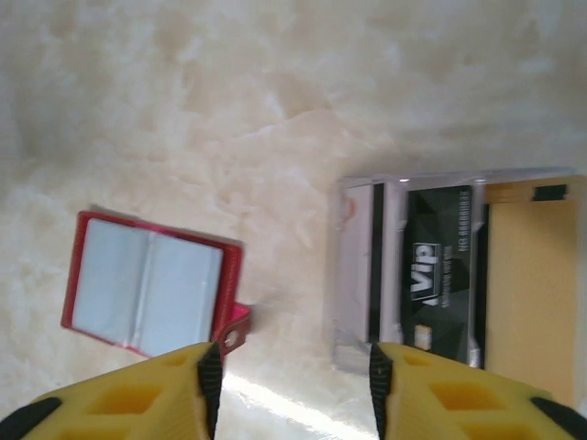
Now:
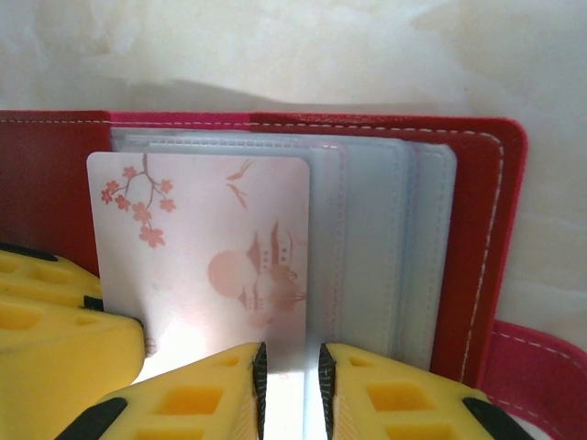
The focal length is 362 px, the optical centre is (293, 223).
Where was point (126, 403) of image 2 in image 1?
on the gripper
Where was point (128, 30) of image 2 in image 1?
[147, 207]
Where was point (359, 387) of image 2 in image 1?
on the gripper
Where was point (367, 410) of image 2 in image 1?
on the gripper
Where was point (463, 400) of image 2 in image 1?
on the gripper
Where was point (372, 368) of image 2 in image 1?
on the gripper
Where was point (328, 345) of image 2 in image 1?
on the gripper
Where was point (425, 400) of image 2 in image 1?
on the gripper
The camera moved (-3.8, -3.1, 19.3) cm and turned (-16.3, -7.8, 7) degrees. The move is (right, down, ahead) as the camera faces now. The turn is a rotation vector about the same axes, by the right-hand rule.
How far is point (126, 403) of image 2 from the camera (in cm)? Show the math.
Match in image 1: it moves with the camera, so can't triangulate
Depth by eye ≈ 6.2 cm
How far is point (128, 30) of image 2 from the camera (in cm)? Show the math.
Match in image 1: (147, 207)
Lens distortion: small
With the camera's turn undone = (147, 207) rotated by (16.3, 7.8, -7) degrees = (189, 118)
Disparity in y = 118 - 30 = 88 px
Pixels from centre = 118 - 223 = -105 px
Depth = (focal length * move down - pixels from centre * move ahead) / disparity = (362 * (-3.1) - (-105) * 19.3) / 88 = (-1122.2 - (-2026.5)) / 88 = 904.3 / 88 = 10.3 cm
